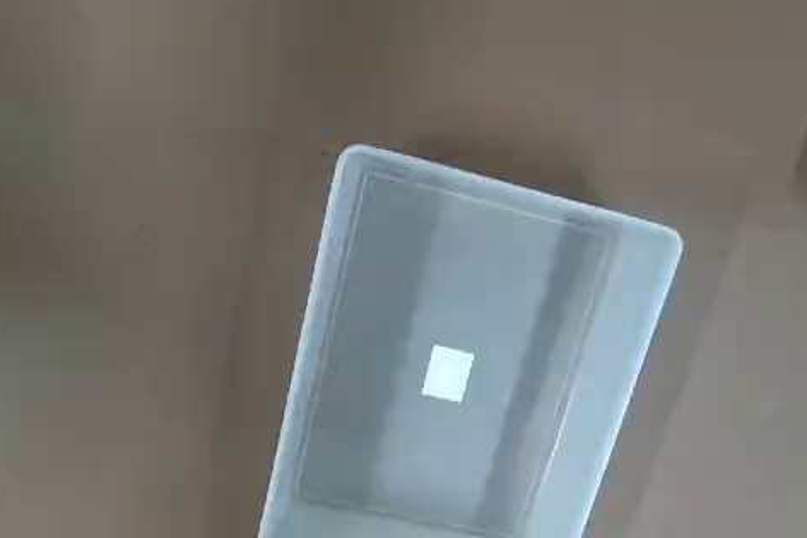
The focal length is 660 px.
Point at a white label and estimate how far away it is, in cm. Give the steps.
Location: (448, 368)
Edges: (441, 399), (454, 349)
Apparent size = √((454 - 441)² + (399 - 349)²) = 52 px
Physical size ≈ 4.5 cm
Distance from the camera = focal length · physical size / apparent size = 660 · 4.5 / 52 = 57.1 cm
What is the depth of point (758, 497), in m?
0.624
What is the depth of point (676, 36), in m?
0.513
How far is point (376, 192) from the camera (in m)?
0.531
